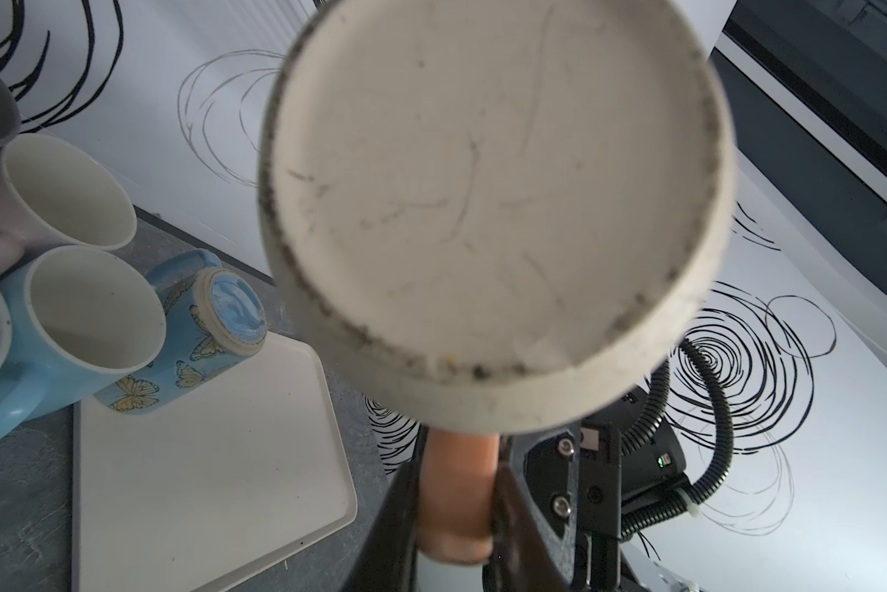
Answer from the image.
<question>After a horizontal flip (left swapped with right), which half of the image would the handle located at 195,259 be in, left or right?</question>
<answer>Right.</answer>
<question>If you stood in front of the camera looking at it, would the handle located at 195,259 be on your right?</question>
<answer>Yes.</answer>
